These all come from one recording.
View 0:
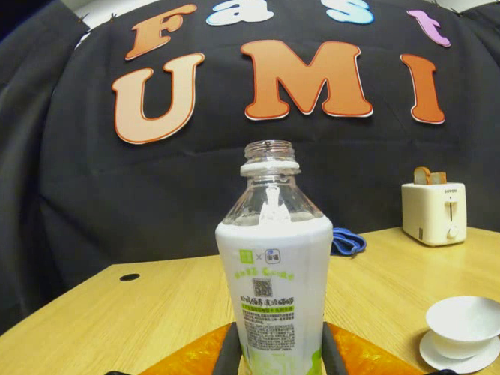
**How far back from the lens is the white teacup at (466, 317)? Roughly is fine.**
Around 0.10 m

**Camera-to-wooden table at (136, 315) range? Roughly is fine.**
Around 0.28 m

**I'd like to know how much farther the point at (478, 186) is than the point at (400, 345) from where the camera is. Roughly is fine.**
Around 0.45 m

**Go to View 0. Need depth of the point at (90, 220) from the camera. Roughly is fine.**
Around 0.61 m

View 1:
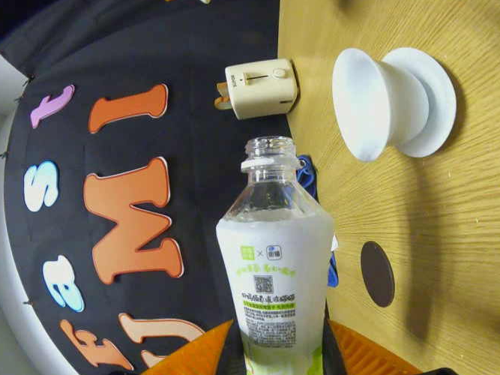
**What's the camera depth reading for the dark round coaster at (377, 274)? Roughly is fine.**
Around 0.22 m

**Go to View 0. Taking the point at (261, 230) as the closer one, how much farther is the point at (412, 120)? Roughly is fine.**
Around 0.49 m

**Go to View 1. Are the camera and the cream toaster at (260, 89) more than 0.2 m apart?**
Yes

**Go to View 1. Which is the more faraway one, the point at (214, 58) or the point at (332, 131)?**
The point at (214, 58)

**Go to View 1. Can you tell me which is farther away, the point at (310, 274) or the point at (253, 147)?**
The point at (253, 147)

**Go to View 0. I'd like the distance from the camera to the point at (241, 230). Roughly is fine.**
Around 0.09 m

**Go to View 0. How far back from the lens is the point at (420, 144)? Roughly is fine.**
Around 0.59 m

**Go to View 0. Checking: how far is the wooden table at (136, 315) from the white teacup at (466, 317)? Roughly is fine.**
Around 0.40 m

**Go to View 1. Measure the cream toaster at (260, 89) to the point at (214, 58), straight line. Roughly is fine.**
Around 0.22 m

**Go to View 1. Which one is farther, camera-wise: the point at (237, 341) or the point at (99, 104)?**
The point at (99, 104)

